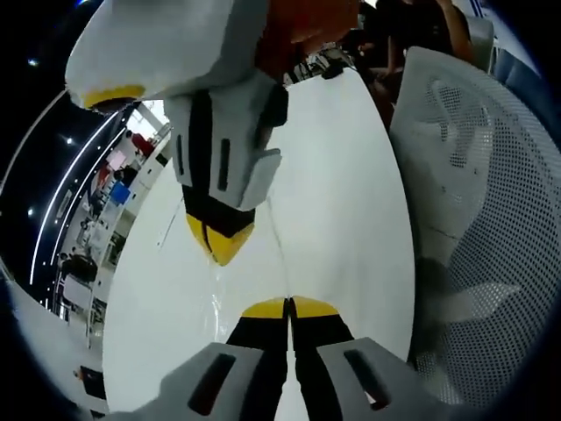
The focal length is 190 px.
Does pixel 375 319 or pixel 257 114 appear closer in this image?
pixel 257 114

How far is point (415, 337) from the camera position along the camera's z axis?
130 millimetres

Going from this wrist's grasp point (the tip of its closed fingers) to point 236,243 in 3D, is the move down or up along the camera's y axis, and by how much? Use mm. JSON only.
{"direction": "up", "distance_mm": 31}

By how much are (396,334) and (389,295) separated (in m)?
0.046

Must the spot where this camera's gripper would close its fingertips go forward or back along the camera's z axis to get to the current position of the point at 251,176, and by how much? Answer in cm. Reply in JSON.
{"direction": "back", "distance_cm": 4.2}

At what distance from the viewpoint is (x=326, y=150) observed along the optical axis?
0.335 metres

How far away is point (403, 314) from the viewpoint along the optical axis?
0.143 metres

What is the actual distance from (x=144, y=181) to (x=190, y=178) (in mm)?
2489

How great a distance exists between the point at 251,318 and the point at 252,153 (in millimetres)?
79

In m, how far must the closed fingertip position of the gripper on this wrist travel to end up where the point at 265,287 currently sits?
0.133

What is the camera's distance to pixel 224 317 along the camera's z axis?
245 mm

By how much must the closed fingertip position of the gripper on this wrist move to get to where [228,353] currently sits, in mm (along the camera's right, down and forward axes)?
(-18, 0, -74)

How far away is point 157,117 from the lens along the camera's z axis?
3.815 meters

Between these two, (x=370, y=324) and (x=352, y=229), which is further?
(x=352, y=229)

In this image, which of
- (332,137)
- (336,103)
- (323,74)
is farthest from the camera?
(323,74)

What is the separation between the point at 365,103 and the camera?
363 millimetres

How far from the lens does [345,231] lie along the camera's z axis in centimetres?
23.1

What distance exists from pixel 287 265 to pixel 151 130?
19.256 feet

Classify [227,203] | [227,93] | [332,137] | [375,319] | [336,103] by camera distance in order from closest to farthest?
[227,93] < [227,203] < [375,319] < [332,137] < [336,103]

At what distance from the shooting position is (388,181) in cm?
23.5

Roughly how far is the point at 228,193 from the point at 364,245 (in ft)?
0.588

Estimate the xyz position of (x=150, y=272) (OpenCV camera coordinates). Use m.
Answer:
(-0.413, 0.180, 0.436)

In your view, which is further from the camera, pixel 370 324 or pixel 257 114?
pixel 370 324

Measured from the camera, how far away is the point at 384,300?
6.41 inches

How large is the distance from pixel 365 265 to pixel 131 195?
2.476 m

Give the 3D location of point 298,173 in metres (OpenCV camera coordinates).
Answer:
(0.024, -0.074, 0.337)

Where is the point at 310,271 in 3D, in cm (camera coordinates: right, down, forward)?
(3.2, 7.3, 22.5)
